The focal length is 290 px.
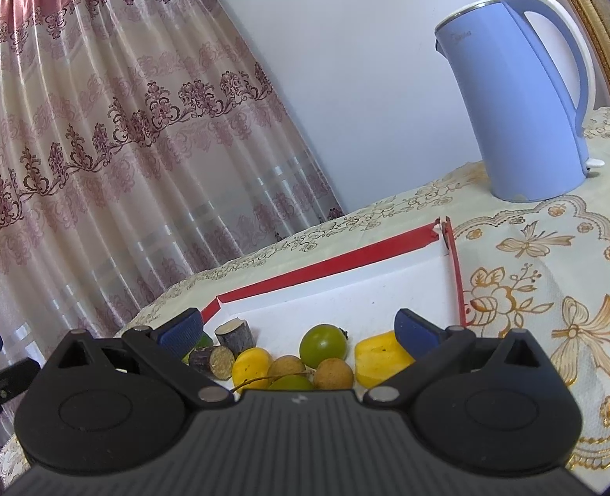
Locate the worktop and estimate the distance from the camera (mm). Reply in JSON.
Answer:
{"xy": [541, 265], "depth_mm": 168}

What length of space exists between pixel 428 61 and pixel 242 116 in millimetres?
810

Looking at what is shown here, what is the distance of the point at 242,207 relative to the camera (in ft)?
3.716

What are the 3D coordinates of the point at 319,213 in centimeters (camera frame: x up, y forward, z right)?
(16.7, 139.7, 7.0)

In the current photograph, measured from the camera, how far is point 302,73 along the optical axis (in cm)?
110.1

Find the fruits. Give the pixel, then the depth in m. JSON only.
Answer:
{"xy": [323, 345], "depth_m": 0.194}

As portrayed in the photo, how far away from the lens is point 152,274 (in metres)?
0.982

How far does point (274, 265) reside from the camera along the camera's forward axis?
0.515 meters

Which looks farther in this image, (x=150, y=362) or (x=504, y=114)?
(x=504, y=114)

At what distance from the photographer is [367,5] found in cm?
72.6

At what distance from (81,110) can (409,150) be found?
132.3 centimetres

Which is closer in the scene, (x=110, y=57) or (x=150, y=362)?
(x=150, y=362)

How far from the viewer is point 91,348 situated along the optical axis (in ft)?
0.213

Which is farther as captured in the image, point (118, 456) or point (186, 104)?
point (186, 104)

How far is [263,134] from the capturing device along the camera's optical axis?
48.21 inches

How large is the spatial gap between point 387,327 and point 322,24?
1.147 metres

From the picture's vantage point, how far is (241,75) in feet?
3.833

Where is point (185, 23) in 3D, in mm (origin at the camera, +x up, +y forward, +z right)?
(1113, 1030, -587)

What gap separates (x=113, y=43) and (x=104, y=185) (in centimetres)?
69.2
